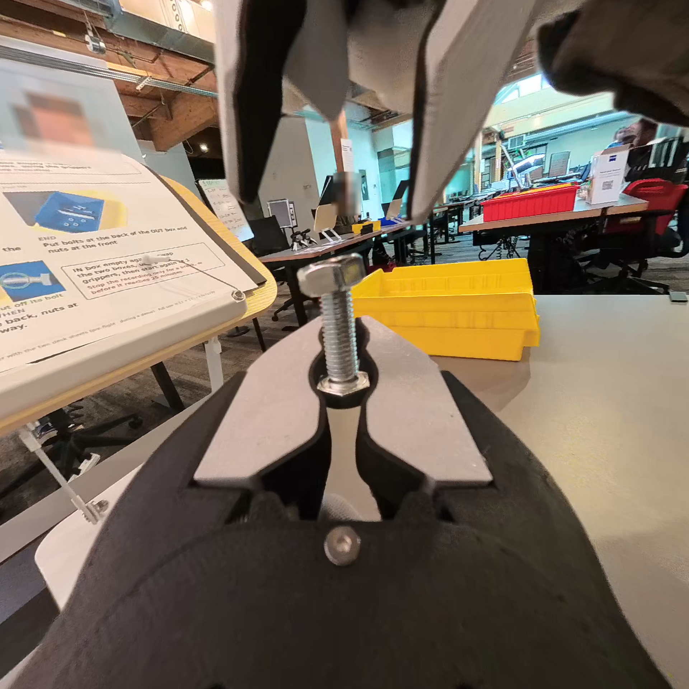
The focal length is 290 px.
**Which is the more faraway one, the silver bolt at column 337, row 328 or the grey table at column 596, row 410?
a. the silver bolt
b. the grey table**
b. the grey table

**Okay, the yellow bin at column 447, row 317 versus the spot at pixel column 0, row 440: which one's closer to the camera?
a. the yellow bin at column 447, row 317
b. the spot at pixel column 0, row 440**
a. the yellow bin at column 447, row 317

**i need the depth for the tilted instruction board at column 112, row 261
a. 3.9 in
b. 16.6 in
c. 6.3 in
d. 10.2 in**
d. 10.2 in

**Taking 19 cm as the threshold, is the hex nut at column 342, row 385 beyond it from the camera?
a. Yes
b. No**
b. No

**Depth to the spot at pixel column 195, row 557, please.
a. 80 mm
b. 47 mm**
b. 47 mm

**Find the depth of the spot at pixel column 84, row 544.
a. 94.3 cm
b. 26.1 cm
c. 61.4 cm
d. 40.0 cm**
b. 26.1 cm

